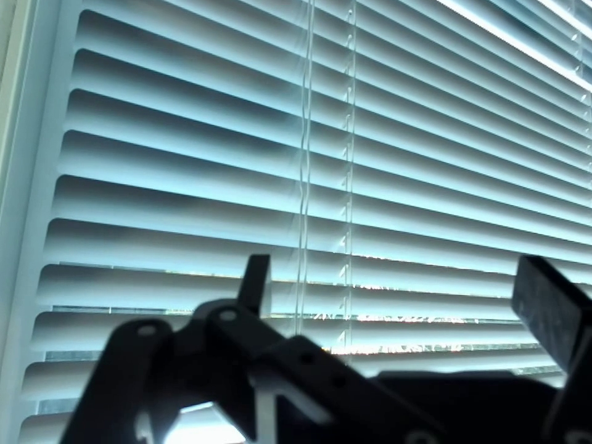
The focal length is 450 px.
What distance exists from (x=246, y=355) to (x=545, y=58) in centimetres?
55.0

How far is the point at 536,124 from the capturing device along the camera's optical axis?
0.49 metres

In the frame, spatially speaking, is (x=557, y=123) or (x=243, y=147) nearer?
(x=243, y=147)

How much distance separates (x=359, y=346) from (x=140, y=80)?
22.8 cm

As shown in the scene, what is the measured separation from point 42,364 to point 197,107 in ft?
0.53

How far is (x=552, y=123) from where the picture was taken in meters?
0.51

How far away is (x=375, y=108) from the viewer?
35.7 centimetres

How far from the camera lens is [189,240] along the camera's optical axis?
0.27m

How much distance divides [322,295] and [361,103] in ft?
0.50

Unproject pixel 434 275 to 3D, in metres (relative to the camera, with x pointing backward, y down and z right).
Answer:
(-0.377, 0.045, 0.116)

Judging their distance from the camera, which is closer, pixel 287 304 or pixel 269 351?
pixel 269 351

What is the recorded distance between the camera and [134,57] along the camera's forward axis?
0.26m

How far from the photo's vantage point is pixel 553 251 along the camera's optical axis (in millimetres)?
479

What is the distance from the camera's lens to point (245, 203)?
288mm

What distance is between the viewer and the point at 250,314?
0.12 meters

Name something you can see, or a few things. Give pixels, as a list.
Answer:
- thin pull cord (304,155)

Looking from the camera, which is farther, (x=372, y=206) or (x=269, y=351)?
(x=372, y=206)

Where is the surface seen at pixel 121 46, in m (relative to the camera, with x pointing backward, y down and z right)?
(-0.255, -0.098, -0.097)
